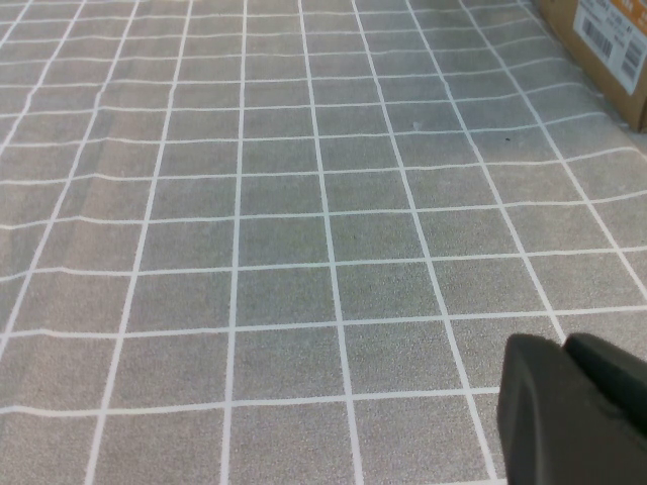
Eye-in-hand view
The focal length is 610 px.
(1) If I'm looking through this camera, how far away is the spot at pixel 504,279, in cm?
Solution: The depth is 29.6 centimeters.
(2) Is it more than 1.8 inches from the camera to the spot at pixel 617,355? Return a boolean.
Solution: True
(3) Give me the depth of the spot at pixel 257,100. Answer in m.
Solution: The camera is 0.423 meters from the spot at pixel 257,100.
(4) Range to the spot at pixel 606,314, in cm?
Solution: Around 27.9 centimeters.
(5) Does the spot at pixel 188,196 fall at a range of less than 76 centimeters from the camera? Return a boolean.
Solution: True
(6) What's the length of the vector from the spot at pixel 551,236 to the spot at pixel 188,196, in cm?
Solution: Roughly 19.6 centimeters in a straight line.
